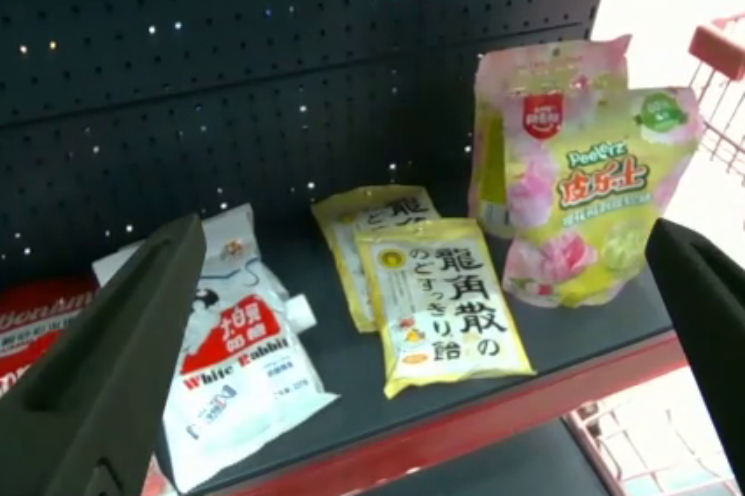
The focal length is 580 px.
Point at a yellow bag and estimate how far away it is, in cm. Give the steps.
Pixel: (444, 316)
Opposite edges: (376, 316), (501, 293)
Span in the image = sqrt((501 - 376)^2 + (316 - 293)^2) = 127 px
Physical span ≈ 12.3 cm
Depth = focal length * physical span / span in the image = 580 * 12.3 / 127 = 56.2 cm
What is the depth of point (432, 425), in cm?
48.1
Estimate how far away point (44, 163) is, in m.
0.522
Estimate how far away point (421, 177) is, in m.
0.689
